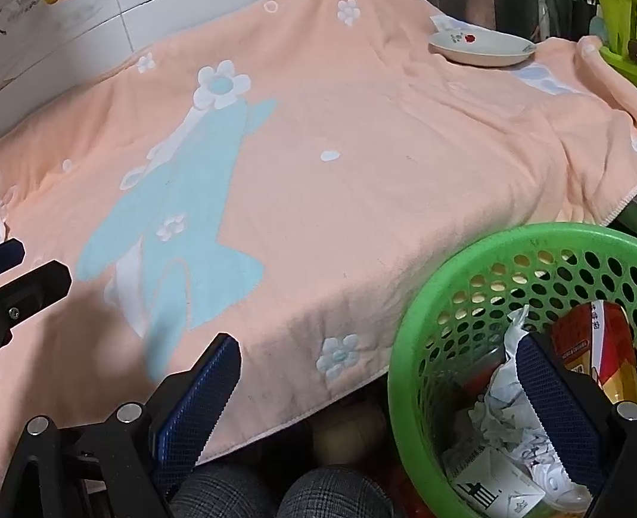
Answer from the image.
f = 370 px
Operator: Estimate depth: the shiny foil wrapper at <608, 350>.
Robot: around 216 millimeters
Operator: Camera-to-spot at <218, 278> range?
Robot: around 269 millimeters
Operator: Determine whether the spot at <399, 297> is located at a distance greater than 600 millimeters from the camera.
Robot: nope
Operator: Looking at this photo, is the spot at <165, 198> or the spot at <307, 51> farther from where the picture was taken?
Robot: the spot at <307, 51>
